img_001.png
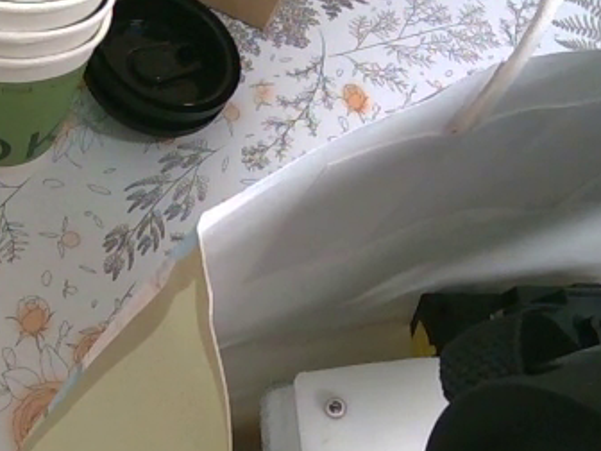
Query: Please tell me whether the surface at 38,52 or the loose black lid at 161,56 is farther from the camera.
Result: The loose black lid at 161,56.
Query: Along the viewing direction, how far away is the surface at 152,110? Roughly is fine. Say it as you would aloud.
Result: Thirty-eight centimetres.
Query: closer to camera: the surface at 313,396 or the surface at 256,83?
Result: The surface at 313,396.
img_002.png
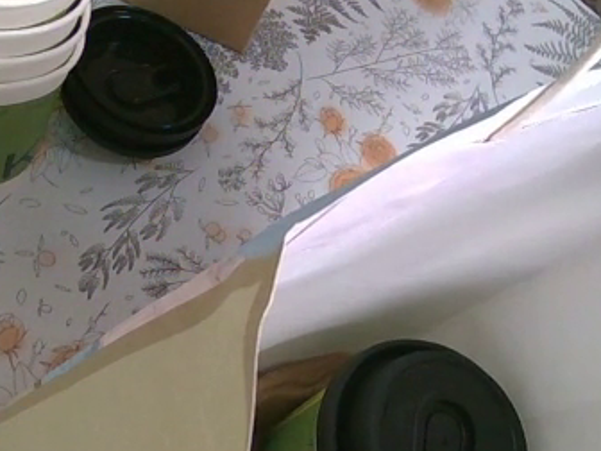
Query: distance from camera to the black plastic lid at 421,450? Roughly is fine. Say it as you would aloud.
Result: Twenty-six centimetres.
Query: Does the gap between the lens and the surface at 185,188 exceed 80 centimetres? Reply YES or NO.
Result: NO.
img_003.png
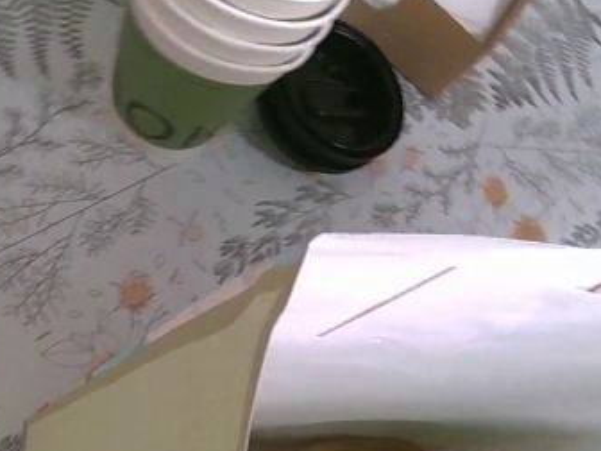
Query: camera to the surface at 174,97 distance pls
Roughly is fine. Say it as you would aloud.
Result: Thirty-three centimetres.
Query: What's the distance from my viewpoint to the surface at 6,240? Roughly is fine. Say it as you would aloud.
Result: Thirty-three centimetres.
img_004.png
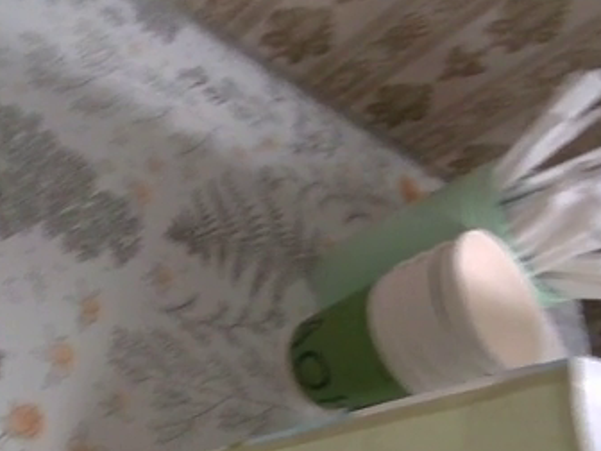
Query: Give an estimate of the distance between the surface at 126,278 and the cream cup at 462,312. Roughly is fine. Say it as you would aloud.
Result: Twenty centimetres.
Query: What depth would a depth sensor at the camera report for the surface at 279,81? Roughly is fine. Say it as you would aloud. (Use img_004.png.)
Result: Sixty-three centimetres.
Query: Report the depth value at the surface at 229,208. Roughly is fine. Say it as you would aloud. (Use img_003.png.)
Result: Forty centimetres.
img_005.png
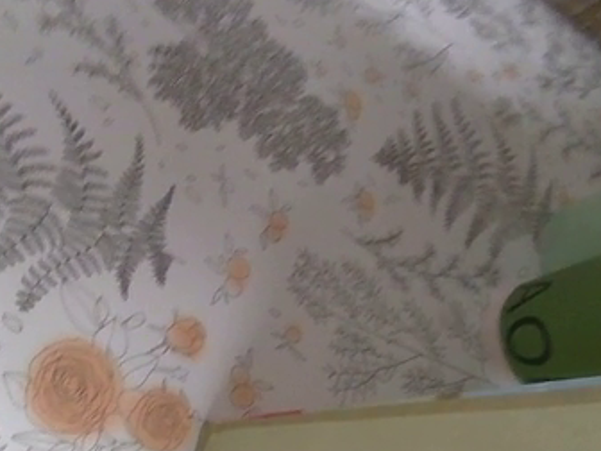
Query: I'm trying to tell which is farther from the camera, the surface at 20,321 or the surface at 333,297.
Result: The surface at 333,297.
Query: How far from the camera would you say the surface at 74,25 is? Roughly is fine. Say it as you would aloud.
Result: Thirty-two centimetres.
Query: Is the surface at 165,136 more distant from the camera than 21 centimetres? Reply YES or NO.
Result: YES.
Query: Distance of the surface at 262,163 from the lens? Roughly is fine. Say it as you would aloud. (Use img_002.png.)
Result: Forty-five centimetres.
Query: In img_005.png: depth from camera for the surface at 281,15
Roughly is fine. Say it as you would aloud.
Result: Forty centimetres.
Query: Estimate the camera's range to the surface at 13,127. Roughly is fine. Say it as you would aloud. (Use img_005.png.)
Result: Twenty-nine centimetres.
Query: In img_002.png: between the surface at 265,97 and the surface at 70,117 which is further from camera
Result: The surface at 265,97.
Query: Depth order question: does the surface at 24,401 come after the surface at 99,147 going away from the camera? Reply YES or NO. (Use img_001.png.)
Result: NO.
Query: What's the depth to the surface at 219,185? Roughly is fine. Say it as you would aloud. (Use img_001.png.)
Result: Forty-one centimetres.
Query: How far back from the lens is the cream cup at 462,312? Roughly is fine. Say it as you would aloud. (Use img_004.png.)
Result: Thirty-eight centimetres.
